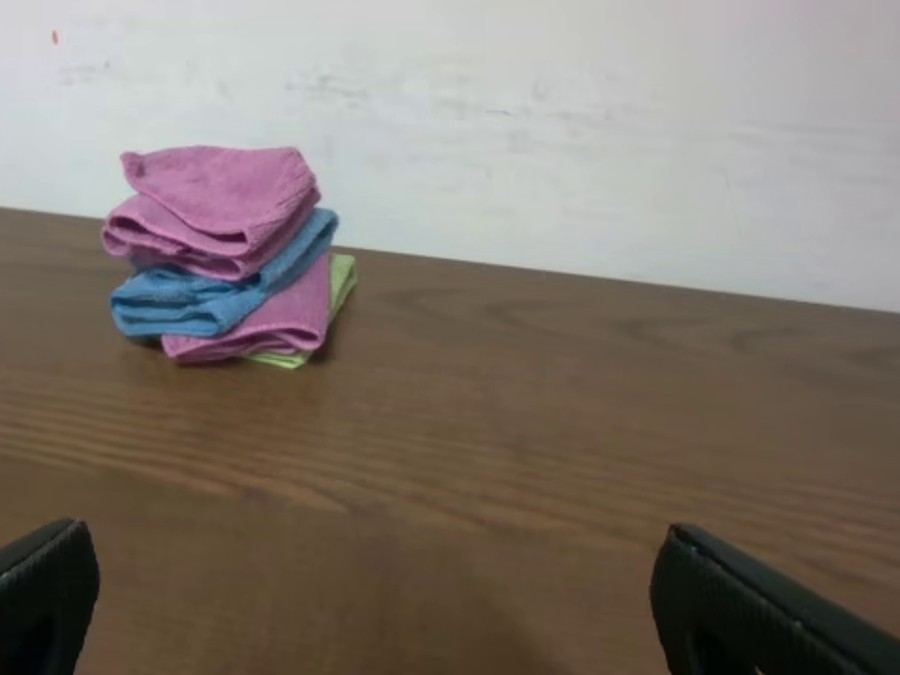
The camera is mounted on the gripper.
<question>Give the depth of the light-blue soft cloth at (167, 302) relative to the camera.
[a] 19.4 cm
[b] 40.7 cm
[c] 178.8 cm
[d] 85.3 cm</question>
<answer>b</answer>
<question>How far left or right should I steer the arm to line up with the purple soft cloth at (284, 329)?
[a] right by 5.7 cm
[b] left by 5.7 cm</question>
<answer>b</answer>
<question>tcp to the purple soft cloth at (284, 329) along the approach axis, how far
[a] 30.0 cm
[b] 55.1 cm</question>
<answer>a</answer>
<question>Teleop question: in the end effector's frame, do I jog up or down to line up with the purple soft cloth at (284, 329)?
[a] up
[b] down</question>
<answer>b</answer>
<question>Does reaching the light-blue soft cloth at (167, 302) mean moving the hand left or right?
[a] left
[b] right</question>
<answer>a</answer>
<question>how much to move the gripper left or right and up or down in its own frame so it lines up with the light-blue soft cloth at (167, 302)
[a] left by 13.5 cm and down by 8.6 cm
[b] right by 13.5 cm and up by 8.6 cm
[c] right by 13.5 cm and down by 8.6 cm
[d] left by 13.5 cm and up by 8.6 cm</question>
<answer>a</answer>
